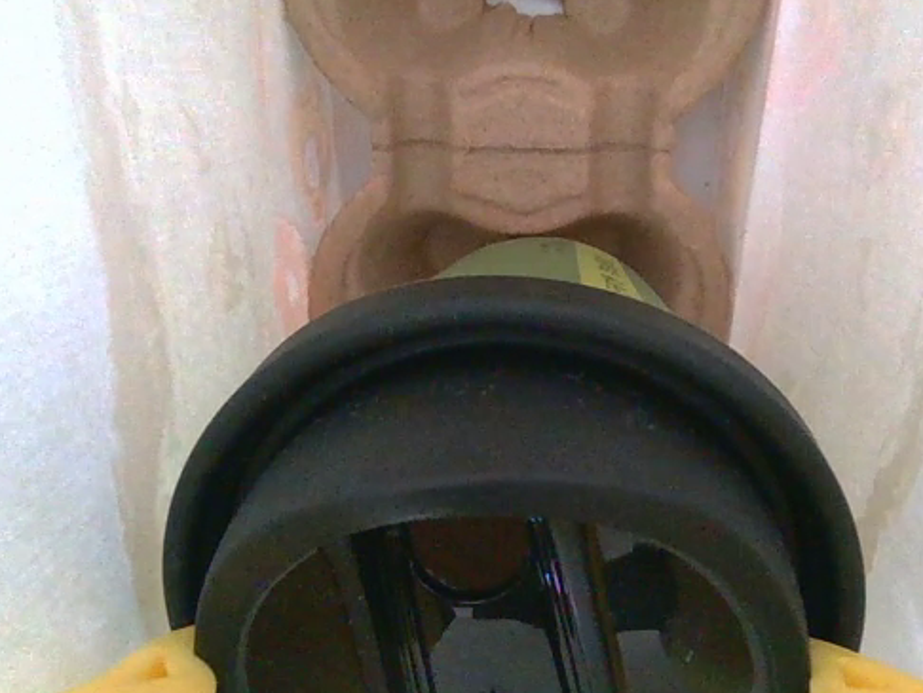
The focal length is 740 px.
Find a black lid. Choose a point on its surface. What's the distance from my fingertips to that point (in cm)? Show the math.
Where the fingertips would meet: at (527, 683), depth ≈ 9.3 cm
Black lid: at (506, 538), depth ≈ 7.5 cm
Forward = object depth - fingertip depth = 7.5 - 9.3 = -1.8 cm
Right of the fingertips ≈ -0.2 cm
Down from the fingertips ≈ -2.2 cm
Straight-line distance = √(forward² + right² + down²) = √((-1.8)² + (-0.2)² + (-2.2)²) = 2.8 cm
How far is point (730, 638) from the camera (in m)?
0.074
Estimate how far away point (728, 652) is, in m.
0.075
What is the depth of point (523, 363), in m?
0.079
